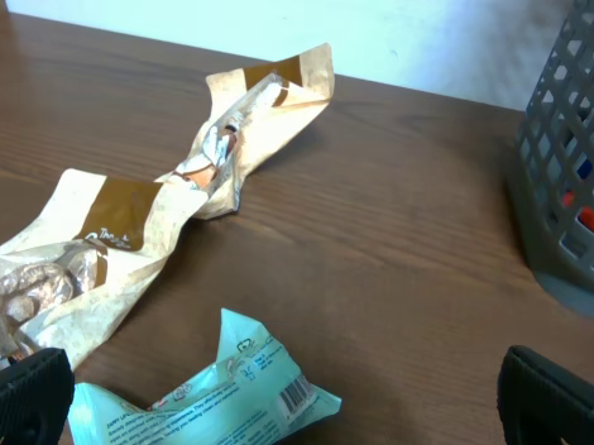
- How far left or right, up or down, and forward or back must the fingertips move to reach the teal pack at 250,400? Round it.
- Left: 0.01 metres; down: 0.08 metres; forward: 0.06 metres
